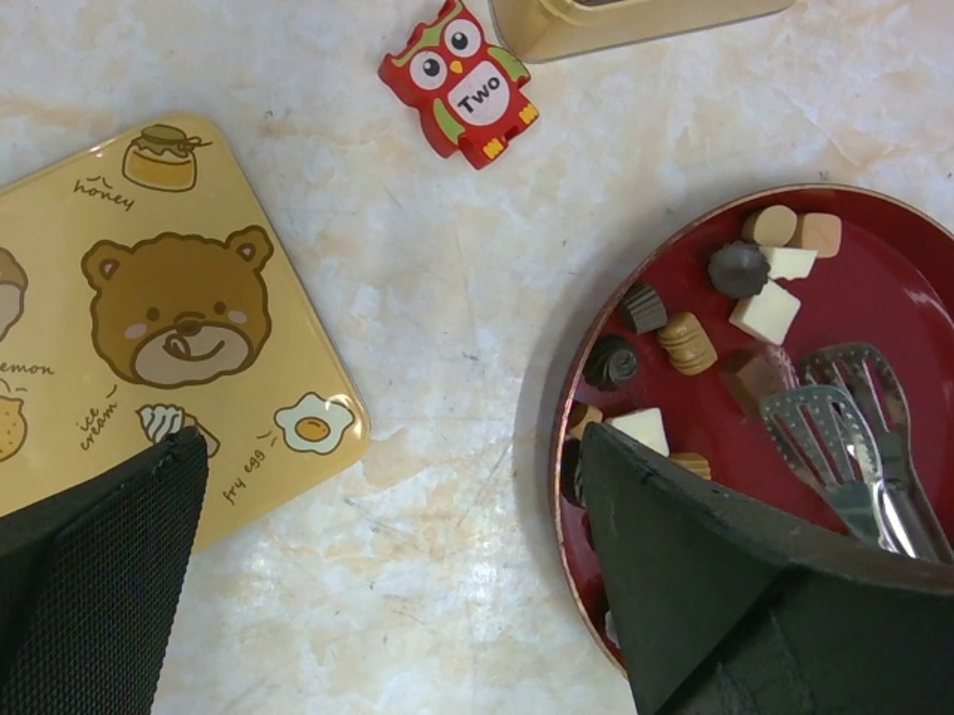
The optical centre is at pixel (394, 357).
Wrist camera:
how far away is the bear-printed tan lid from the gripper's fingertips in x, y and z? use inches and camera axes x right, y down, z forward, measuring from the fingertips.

(-5.3, -1.4, 5.3)

